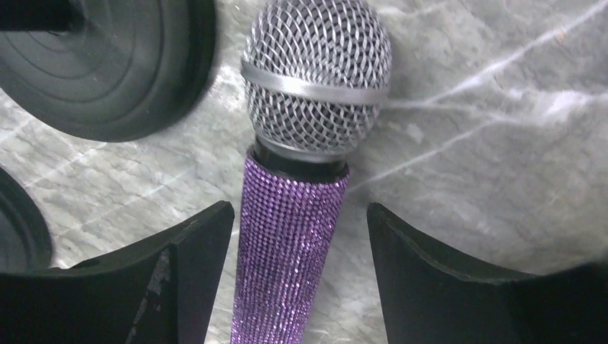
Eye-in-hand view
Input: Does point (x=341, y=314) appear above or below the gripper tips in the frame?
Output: below
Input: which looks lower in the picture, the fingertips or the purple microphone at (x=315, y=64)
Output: the fingertips
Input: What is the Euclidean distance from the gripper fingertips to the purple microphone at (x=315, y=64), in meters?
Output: 0.077m
